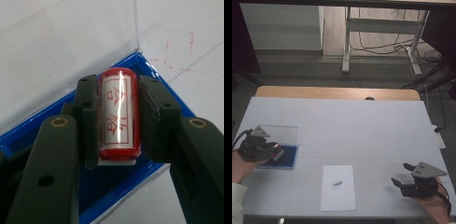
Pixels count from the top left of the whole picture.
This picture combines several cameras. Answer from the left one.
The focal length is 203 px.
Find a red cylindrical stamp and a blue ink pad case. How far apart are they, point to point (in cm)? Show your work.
Red cylindrical stamp: pixel (118, 114), depth: about 9.6 cm
Blue ink pad case: pixel (111, 182), depth: about 13.8 cm
Gap across the image: about 4.7 cm
Depth gap = 13.8 - 9.6 = 4.2 cm
Straight-line distance = sqrt(gap across the image^2 + depth gap^2) = sqrt(4.7^2 + 4.2^2) = 6.3 cm
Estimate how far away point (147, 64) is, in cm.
16.2
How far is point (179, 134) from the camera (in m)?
0.08
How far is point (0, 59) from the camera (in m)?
0.18
